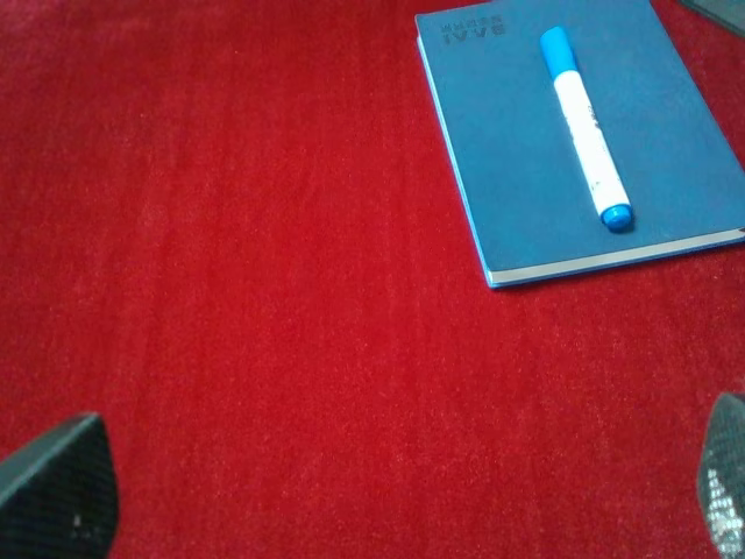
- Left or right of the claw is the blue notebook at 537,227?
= right
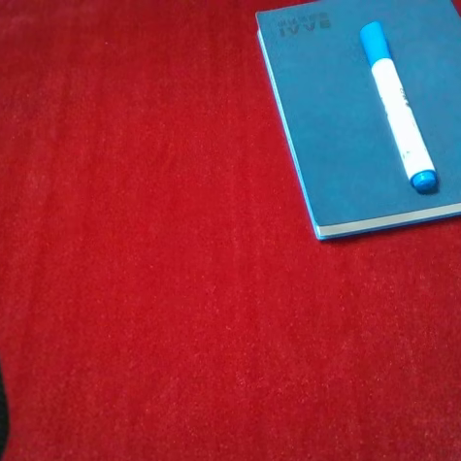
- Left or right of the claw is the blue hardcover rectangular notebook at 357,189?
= right
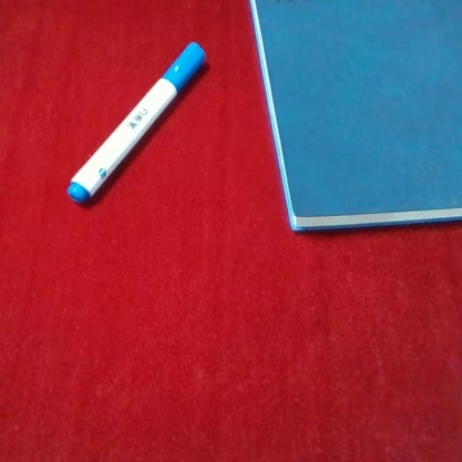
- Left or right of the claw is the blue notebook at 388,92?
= right
